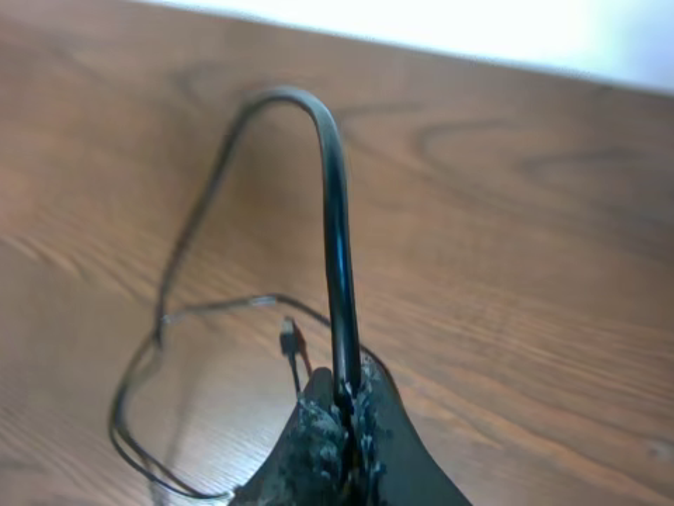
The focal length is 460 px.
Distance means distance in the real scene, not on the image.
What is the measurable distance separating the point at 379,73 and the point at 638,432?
400 mm

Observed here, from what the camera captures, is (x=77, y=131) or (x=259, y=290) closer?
(x=259, y=290)

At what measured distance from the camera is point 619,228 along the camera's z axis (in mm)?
392

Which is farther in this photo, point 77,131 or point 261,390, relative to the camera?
point 77,131

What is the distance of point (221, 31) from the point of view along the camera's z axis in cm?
53.6

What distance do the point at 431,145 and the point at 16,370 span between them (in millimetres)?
489

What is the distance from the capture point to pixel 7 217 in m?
0.530

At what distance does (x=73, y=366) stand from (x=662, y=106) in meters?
0.622

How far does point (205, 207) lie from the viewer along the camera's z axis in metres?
0.480

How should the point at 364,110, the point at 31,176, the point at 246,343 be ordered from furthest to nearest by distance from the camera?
the point at 31,176 → the point at 364,110 → the point at 246,343

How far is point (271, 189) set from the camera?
0.469m

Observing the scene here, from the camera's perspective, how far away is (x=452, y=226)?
422 millimetres

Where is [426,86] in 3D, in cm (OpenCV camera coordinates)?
(9.1, -17.0, 46.4)

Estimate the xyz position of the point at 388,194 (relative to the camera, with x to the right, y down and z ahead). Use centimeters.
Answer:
(5.0, -5.7, 44.3)

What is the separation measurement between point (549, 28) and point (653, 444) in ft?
1.152

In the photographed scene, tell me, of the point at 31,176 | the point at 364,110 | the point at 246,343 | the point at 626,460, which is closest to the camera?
the point at 626,460

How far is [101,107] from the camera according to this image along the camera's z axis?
0.543m

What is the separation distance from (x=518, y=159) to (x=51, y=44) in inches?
23.48

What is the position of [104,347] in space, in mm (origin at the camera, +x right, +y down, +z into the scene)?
(-237, 97, 463)

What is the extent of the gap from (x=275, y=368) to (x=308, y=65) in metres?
0.323

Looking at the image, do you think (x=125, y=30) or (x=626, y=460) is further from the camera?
(x=125, y=30)

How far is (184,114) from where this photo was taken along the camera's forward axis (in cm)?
51.5

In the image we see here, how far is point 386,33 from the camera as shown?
1.548ft
